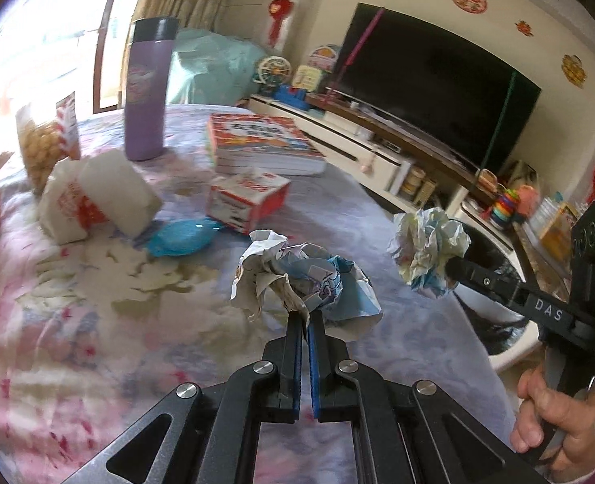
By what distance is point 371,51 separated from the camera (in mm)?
1103

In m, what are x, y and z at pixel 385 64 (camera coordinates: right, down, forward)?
(0.477, -0.990, 1.107)

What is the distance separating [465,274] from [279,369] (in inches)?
6.75

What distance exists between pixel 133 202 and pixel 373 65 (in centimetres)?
146.6

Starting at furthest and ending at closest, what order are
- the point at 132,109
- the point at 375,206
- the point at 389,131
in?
1. the point at 389,131
2. the point at 375,206
3. the point at 132,109

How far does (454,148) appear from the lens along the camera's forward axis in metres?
1.13

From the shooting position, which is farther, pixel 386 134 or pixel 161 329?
pixel 386 134

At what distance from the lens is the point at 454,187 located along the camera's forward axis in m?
1.24

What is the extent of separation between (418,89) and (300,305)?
1.44 m

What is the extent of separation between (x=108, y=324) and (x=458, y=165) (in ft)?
4.92

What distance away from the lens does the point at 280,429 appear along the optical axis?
0.420 feet

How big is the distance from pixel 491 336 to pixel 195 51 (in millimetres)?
1920

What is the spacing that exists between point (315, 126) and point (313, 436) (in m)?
1.46

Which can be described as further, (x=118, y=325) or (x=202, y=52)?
(x=202, y=52)

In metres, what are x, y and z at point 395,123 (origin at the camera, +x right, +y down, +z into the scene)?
(0.541, -0.669, 1.249)

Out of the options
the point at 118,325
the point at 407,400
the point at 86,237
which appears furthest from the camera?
the point at 86,237

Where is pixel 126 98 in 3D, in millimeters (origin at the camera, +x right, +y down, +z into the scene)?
(-214, -183, 230)

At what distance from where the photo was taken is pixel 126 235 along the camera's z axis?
20.3cm

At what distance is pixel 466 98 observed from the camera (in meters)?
0.96

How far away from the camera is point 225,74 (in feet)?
4.24

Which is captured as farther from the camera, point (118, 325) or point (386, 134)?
point (386, 134)

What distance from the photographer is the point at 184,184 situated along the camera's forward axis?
0.934 feet

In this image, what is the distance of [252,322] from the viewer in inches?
7.09
